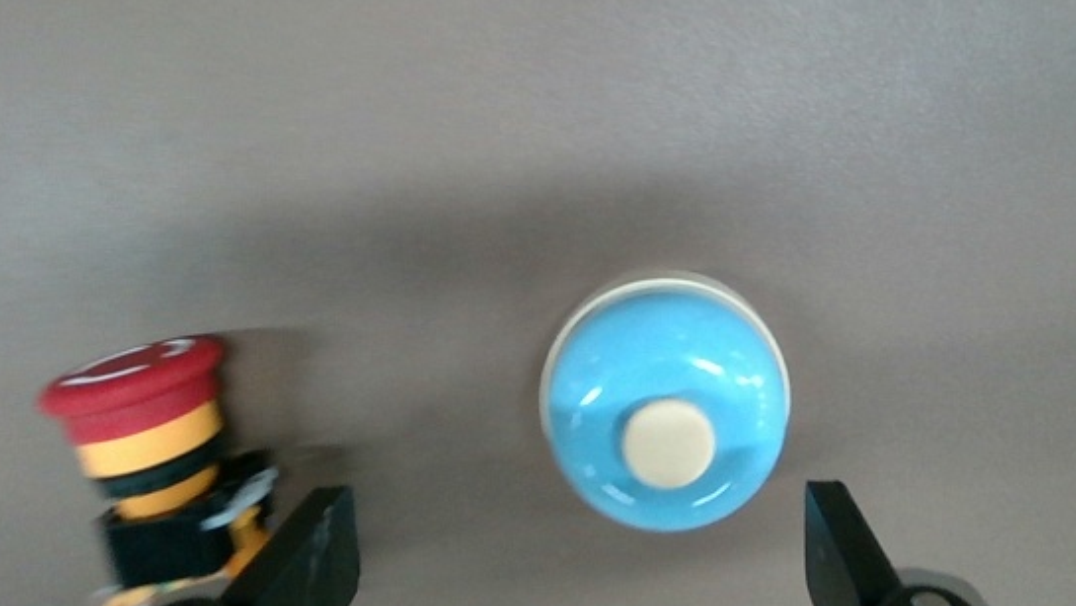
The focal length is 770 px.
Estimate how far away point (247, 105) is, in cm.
20.0
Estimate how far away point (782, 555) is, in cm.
21.1
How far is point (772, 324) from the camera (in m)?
0.205
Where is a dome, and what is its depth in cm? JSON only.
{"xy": [666, 415], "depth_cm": 16.7}
